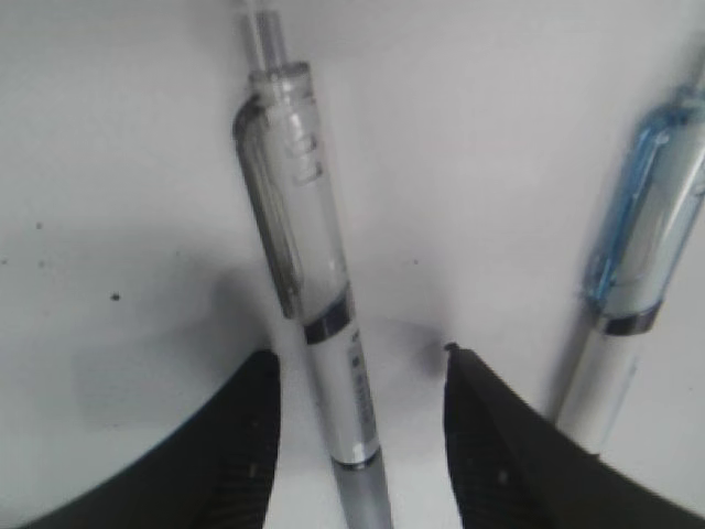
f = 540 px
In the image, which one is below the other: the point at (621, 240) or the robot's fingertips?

the robot's fingertips

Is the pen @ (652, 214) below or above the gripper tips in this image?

above

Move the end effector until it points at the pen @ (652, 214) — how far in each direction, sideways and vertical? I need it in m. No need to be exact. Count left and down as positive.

(-0.06, -0.04)

